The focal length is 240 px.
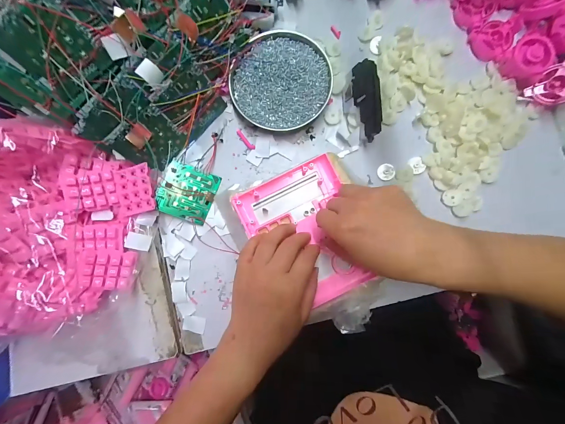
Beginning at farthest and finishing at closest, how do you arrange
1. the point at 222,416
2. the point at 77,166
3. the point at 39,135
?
the point at 77,166 → the point at 39,135 → the point at 222,416

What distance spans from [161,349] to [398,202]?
0.34 metres

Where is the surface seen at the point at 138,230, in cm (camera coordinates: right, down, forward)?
(-19.5, 2.6, 32.8)

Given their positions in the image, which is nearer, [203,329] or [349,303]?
[349,303]

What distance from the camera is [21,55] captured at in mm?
239

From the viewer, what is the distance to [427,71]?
33.2cm

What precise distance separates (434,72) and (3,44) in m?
0.48

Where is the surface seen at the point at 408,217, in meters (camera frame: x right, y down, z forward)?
(0.110, 0.005, 0.210)

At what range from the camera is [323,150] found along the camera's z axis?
1.126ft

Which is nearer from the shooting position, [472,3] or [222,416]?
[222,416]

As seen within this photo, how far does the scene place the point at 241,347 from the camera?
0.24 m

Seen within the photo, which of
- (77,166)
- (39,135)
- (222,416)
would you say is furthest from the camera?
(77,166)

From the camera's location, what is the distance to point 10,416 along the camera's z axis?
709 mm

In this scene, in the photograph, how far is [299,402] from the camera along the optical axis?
362 millimetres

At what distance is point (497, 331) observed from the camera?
816mm

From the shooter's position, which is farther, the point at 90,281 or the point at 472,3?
the point at 472,3

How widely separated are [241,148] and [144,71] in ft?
0.45

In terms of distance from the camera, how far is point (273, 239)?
0.27 meters

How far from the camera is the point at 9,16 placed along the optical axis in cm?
22.4

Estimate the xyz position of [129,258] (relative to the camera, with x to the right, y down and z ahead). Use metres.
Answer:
(-0.194, 0.059, 0.307)

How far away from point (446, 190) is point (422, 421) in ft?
0.87

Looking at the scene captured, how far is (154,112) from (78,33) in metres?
0.10
